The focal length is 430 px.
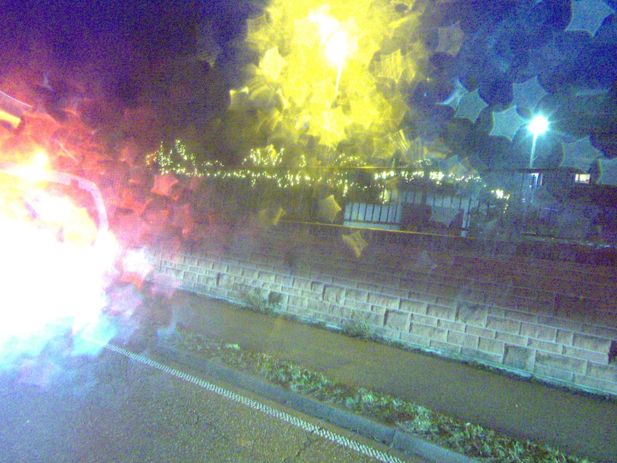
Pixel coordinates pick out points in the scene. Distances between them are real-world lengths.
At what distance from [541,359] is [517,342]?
33 centimetres

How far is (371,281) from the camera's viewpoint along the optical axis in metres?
7.01

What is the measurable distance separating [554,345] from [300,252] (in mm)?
4015

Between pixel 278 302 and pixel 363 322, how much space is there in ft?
5.49

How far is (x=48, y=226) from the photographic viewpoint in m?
3.82

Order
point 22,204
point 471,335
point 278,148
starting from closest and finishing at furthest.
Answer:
point 22,204 < point 471,335 < point 278,148

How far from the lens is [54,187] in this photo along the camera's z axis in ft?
13.0

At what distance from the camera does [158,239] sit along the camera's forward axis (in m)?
9.59

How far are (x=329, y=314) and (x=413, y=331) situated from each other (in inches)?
56.3

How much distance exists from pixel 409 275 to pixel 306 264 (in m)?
1.82

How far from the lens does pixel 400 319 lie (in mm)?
6686

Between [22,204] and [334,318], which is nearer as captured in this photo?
[22,204]

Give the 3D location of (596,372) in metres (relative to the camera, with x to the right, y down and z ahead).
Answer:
(3.54, 1.67, 5.44)

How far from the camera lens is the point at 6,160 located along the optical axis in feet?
11.8

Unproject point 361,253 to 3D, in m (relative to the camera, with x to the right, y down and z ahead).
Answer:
(0.86, 0.35, 7.14)

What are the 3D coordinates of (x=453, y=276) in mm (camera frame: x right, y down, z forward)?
(2117, 633, 6415)

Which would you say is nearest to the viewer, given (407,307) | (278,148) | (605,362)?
(605,362)

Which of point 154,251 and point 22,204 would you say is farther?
point 154,251

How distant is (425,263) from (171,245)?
216 inches

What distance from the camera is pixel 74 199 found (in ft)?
13.7

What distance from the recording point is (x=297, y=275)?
7.69m

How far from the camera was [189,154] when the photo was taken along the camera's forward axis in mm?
21497

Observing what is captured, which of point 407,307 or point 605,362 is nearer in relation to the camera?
point 605,362
